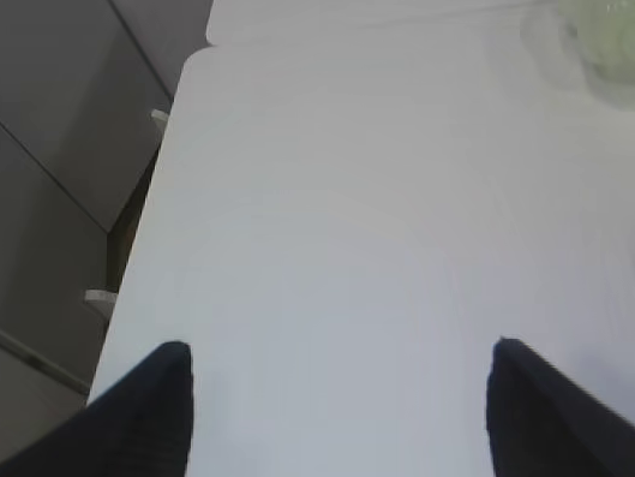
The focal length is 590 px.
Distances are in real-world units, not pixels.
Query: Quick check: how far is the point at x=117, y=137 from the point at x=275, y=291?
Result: 110.4 centimetres
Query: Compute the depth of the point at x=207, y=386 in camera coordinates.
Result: 48.4 centimetres
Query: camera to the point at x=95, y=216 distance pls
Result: 143.5 centimetres
